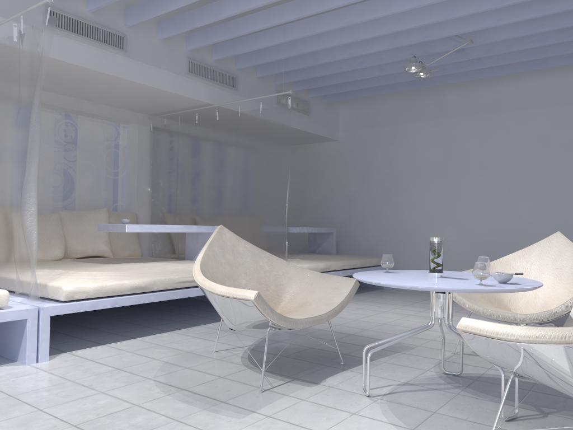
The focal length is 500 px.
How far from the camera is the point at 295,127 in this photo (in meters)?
6.28

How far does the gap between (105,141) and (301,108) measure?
2.43 m

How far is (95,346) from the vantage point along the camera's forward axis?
120 inches

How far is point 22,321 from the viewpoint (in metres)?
2.65

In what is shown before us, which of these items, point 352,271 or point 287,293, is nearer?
point 287,293

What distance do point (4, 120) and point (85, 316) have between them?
68.1 inches

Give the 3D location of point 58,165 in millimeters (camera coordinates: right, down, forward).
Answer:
(-2316, -503, 5041)

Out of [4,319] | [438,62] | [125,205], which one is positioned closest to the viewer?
[4,319]

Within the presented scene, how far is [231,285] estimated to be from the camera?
108 inches

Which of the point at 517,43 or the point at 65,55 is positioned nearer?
the point at 65,55

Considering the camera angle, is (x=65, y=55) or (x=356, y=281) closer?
(x=356, y=281)

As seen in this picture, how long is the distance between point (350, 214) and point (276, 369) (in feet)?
14.9

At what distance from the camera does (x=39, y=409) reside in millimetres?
2009

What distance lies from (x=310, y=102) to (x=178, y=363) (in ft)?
15.0

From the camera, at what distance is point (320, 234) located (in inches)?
264

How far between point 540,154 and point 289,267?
3.91 meters

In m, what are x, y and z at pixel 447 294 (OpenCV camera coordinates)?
(0.73, 0.36, 2.24)

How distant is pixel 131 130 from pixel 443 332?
14.2 ft

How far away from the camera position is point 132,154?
5.63 m

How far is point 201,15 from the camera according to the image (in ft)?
13.8

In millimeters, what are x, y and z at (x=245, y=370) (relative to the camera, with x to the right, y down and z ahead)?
(-215, 813, 2590)

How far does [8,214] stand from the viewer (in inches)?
117

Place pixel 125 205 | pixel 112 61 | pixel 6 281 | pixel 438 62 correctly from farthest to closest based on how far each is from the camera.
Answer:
pixel 125 205, pixel 438 62, pixel 112 61, pixel 6 281
